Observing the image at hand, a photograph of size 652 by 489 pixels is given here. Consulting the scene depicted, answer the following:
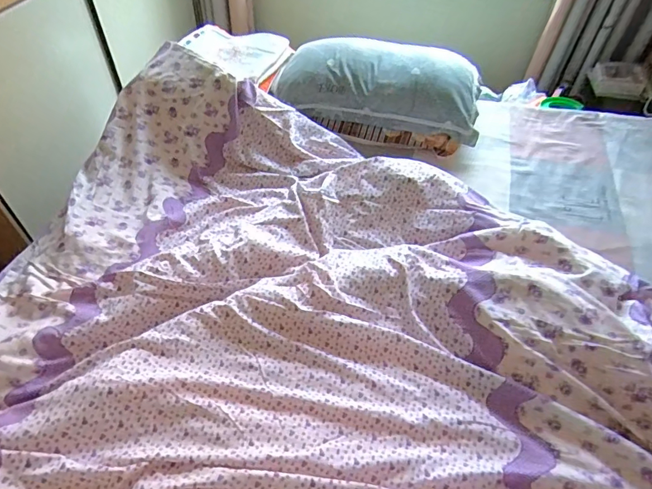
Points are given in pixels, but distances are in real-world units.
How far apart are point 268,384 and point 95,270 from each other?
53.0 centimetres

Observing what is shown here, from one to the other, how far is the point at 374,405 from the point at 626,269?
2.340 feet

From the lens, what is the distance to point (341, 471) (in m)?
0.75

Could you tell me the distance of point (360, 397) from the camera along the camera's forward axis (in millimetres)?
858

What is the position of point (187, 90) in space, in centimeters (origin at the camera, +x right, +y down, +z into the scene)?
(-41.2, -45.8, 123.6)

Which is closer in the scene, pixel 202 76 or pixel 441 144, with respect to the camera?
pixel 202 76

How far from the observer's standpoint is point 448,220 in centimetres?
110.3

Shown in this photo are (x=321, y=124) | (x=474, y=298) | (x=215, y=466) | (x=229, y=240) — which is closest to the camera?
(x=215, y=466)

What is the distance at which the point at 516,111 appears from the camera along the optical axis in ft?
5.02

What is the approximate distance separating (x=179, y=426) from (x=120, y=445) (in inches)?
4.37

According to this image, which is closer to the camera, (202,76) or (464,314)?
(464,314)

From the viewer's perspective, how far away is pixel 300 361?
2.924 ft

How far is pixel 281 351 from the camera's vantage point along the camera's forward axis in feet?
2.95

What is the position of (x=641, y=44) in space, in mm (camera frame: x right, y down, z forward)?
(1299, -828, 1827)

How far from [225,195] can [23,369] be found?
0.65 meters

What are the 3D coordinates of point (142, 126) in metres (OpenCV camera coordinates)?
(-0.550, -0.351, 1.233)

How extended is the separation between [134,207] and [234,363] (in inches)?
22.73

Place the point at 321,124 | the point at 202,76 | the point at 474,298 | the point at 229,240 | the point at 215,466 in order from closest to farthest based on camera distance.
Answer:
the point at 215,466 < the point at 474,298 < the point at 229,240 < the point at 202,76 < the point at 321,124

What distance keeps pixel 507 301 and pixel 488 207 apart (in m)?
0.29

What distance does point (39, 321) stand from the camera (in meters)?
0.88

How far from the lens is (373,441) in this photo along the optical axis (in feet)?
2.64

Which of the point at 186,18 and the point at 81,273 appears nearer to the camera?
the point at 81,273

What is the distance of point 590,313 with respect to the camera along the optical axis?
34.84 inches
